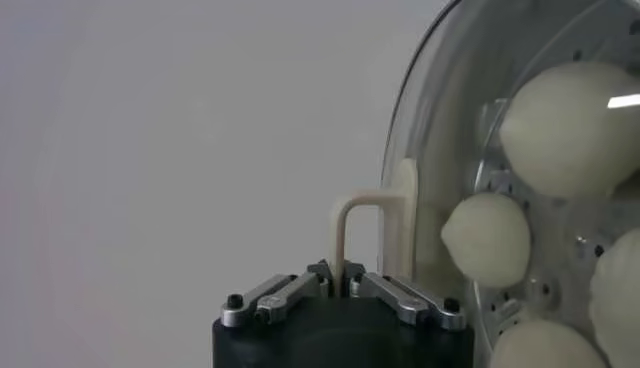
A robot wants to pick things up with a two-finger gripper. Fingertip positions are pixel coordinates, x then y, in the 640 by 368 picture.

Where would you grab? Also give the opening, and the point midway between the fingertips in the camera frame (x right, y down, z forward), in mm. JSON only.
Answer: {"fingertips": [[495, 296], [496, 185]], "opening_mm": 83, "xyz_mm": [133, 39, 247]}

